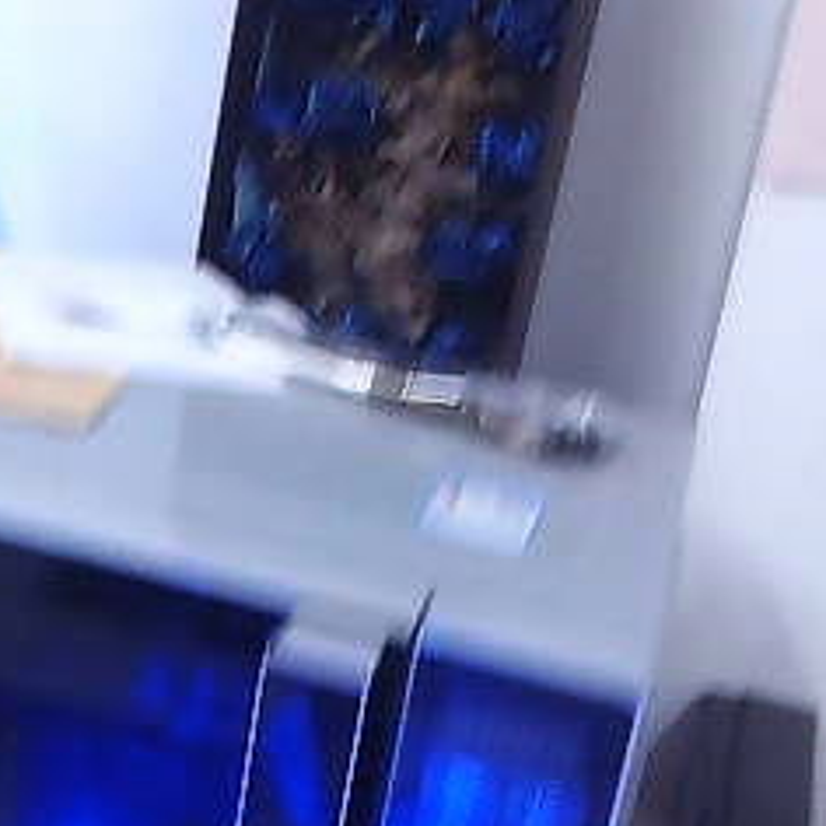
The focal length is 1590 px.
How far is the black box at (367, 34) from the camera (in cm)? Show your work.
Actual size ≈ 21.3 cm
Edges: (239, 13), (577, 70)
Size in the image = √((577 - 239)² + (70 - 13)²) = 343 px
Distance from the camera = focal length · actual size / size in the image = 1590 · 21.3 / 343 = 98.7 cm
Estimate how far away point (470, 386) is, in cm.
80.5
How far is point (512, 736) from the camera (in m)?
0.536
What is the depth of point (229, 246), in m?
1.023
